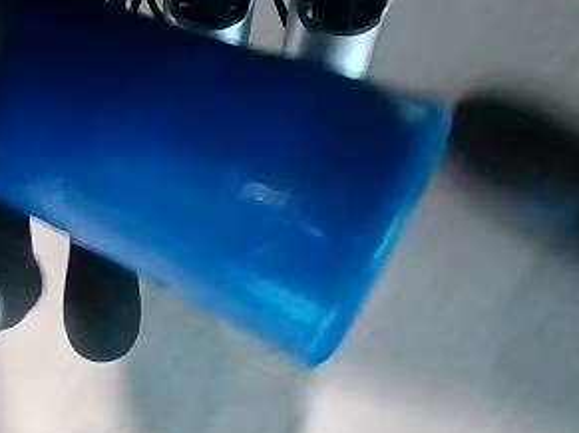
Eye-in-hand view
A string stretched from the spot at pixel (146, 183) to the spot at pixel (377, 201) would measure 1.2 inches.
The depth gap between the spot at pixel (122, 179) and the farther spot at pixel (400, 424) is 15.0 inches.
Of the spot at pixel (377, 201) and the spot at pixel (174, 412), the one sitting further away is the spot at pixel (174, 412).
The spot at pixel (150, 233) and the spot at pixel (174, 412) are 15.6 inches apart.
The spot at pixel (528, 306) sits 19.6 inches from the camera.
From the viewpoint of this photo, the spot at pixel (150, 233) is 3.4 inches away.
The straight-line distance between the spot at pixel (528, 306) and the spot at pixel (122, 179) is 17.9 inches.
